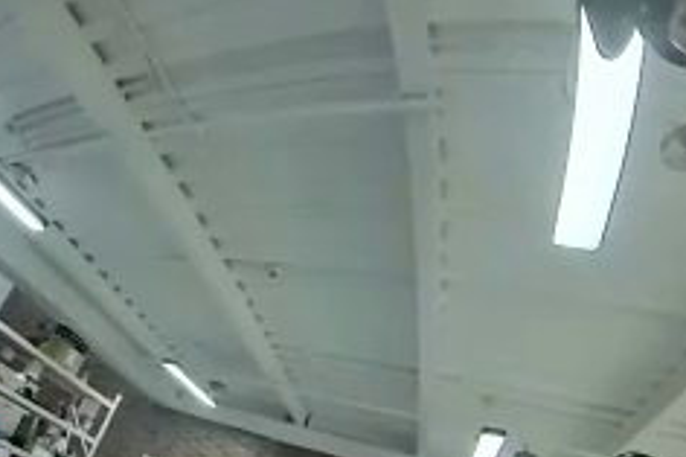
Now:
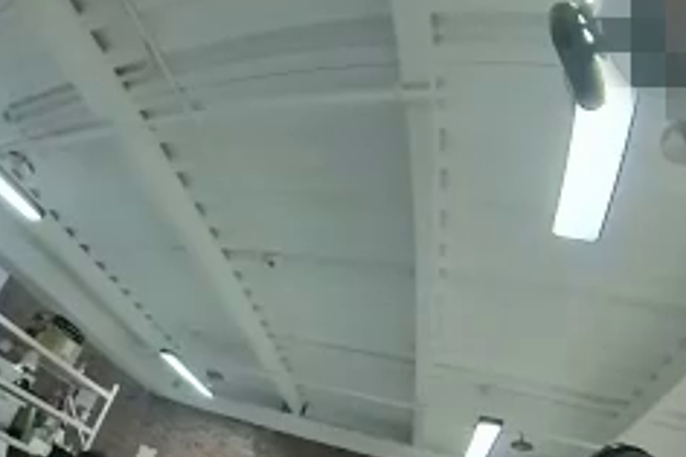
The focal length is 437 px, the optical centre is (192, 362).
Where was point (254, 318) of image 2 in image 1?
[256, 328]
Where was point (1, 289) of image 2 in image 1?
[5, 299]
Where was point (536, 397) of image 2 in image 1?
[539, 407]
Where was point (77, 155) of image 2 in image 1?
[79, 166]
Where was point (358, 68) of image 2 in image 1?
[357, 79]
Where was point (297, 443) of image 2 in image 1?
[301, 454]
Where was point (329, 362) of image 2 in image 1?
[332, 372]
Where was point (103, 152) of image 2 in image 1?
[105, 163]
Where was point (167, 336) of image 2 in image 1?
[170, 346]
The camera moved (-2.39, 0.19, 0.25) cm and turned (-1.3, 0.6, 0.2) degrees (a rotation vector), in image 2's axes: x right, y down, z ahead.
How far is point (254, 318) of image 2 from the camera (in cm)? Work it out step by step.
In image 1: (256, 328)
Lens distortion: small
Corrected for the turn = (256, 328) rotated by (1.3, -0.6, -0.2) degrees = (251, 318)
Parallax in x = 251 - 254 = -3 px, too small to triangulate
Depth by eye ≈ 384.9 cm
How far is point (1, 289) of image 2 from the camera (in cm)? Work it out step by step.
In image 1: (5, 299)
Lens distortion: too large to triangulate
Depth by eye ≈ 428.0 cm
